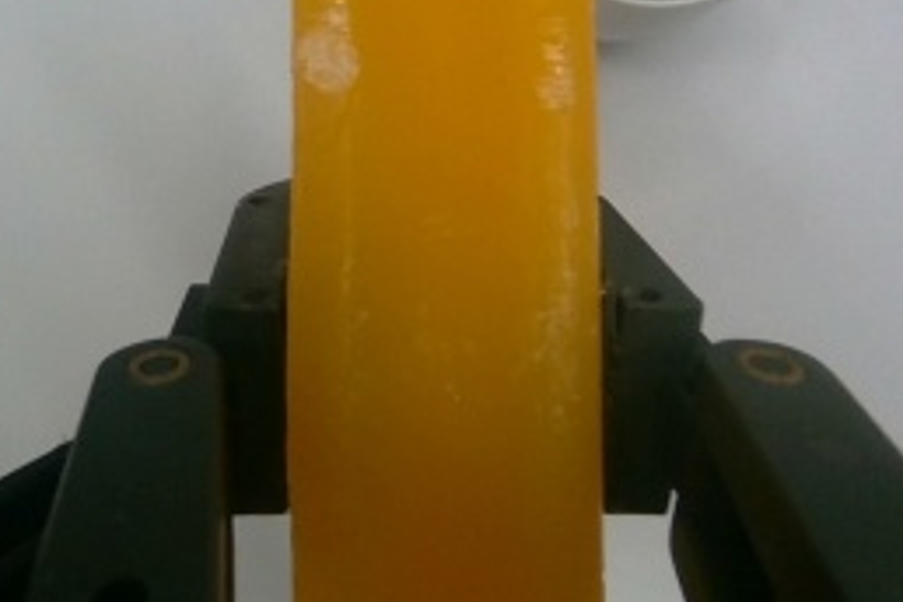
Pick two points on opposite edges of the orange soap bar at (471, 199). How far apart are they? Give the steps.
Actual size ≈ 2.8 cm
Opposite edges: (295, 199), (593, 199)
Size in the image = 593 - 295 = 298 px
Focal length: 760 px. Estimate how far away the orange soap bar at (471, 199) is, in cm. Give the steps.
Depth = focal length · actual size / size in the image = 760 · 2.8 / 298 = 7.1 cm
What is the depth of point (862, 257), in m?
0.216
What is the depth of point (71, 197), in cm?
22.8
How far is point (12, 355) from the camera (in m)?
0.216
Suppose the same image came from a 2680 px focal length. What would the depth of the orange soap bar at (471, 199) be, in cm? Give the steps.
Depth = focal length · actual size / size in the image = 2680 · 2.8 / 298 = 25.2 cm
